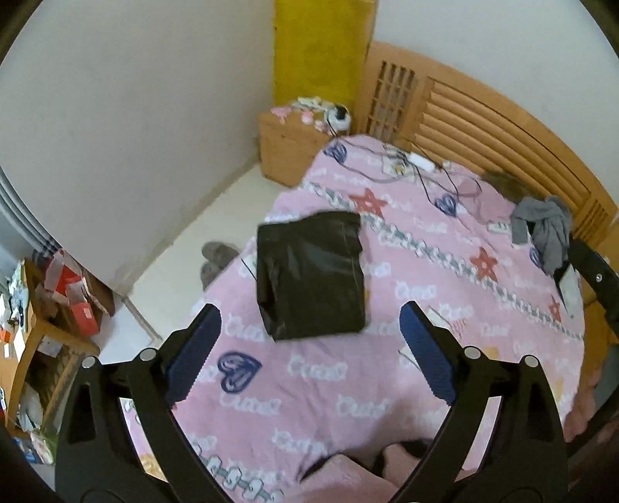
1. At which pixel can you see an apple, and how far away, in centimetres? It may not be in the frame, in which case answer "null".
null
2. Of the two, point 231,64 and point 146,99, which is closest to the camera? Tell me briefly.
The closer one is point 146,99.
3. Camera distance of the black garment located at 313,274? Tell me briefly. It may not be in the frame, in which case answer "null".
Looks like 66.1 centimeters.
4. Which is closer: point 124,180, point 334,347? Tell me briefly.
Point 334,347 is closer to the camera.
